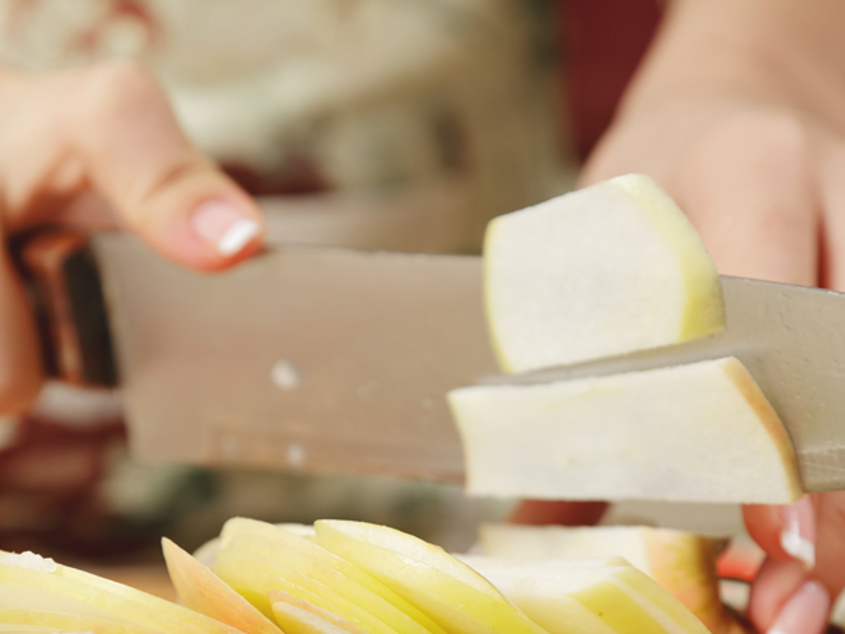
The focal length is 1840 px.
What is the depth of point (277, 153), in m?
0.500
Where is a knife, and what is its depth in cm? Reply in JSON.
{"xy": [428, 335], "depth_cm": 34.0}
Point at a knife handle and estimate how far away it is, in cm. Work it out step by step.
Location: (66, 304)
Edges: (42, 228), (93, 385)
Apparent span = √((93 − 42)² + (385 − 228)²) = 165 px
Real span ≈ 3.4 cm
Depth = focal length × real span / apparent span = 1840 × 3.4 / 165 = 37.9 cm
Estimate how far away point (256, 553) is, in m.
0.296
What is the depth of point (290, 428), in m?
0.366
